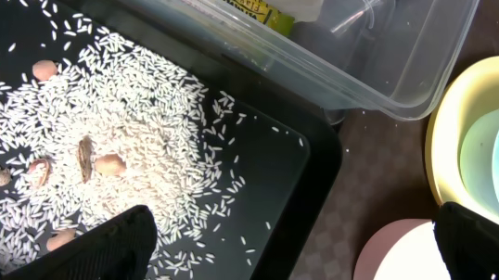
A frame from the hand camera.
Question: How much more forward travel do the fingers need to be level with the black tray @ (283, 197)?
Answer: approximately 111 mm

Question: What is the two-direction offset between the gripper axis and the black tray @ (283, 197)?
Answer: 7 mm left and 90 mm down

